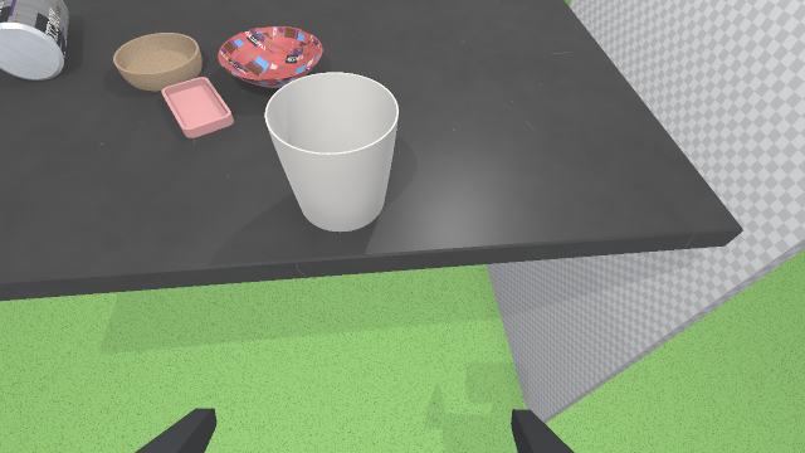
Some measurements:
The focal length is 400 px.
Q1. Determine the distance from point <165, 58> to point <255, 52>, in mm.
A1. approx. 112 mm

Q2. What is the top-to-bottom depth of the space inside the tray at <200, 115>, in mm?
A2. approx. 8 mm

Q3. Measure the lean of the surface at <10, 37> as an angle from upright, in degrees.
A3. approx. 0 deg

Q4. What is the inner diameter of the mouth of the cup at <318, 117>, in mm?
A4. approx. 95 mm

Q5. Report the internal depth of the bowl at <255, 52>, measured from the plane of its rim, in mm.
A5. approx. 32 mm

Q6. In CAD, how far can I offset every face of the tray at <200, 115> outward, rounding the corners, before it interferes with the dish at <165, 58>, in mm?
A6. approx. 8 mm

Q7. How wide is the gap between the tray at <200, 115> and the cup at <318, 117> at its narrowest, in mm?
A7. approx. 123 mm

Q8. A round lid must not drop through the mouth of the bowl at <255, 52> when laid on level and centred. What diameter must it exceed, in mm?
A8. approx. 113 mm

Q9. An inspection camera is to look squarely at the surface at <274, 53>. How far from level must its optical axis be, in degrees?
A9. approx. 51 deg

